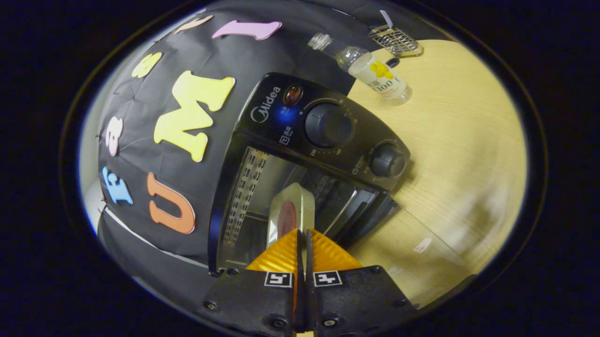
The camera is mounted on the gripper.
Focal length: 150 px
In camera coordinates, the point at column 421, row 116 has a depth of six inches.
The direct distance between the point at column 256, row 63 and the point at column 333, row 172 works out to twenty-one inches.
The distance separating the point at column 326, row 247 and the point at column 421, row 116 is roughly nine inches.
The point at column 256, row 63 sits fifteen inches from the camera.
